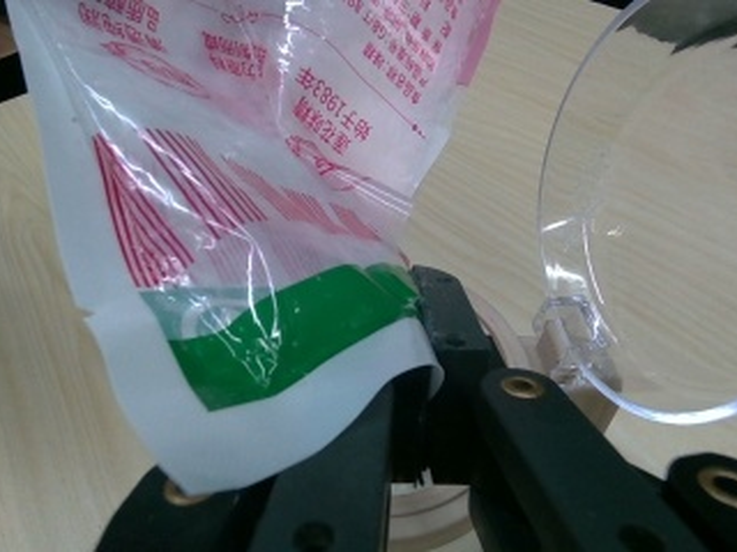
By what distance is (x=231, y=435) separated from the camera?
2.48 inches

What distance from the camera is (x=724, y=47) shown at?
4.01 inches

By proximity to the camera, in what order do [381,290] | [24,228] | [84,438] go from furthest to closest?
[24,228] → [84,438] → [381,290]

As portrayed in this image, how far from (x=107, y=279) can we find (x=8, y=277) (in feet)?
0.958

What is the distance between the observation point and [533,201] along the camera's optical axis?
309mm

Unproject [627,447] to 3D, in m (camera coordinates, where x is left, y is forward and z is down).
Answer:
(-0.108, 0.208, 0.072)

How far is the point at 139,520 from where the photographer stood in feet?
0.175

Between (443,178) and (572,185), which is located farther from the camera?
(443,178)

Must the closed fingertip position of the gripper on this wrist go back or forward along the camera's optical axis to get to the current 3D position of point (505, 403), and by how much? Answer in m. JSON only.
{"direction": "back", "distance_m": 0.043}

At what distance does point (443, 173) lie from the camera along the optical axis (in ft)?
1.090

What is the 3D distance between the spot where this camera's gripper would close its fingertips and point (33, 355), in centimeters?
24.0

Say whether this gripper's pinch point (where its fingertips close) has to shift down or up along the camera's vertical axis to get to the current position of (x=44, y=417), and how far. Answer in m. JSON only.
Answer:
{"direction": "down", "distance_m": 0.060}

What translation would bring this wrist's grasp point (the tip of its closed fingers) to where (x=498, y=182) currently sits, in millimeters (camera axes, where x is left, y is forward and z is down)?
(-75, 209, -68)

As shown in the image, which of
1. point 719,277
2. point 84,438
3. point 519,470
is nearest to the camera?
point 519,470

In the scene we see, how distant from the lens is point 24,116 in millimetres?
422

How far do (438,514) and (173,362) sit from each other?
0.072m

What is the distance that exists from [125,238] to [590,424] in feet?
0.230

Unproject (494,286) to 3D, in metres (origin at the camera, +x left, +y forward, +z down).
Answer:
(-0.067, 0.268, 0.006)

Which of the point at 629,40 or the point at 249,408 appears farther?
the point at 629,40

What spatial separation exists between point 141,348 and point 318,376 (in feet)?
0.081

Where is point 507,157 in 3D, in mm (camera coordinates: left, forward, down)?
(-94, 339, -80)

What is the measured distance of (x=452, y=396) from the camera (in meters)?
0.080

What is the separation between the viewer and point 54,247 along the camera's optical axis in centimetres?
31.5

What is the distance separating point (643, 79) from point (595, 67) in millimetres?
11

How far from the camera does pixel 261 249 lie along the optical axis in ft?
0.261

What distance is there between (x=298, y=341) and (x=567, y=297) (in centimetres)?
8.2

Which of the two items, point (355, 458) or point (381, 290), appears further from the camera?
point (381, 290)
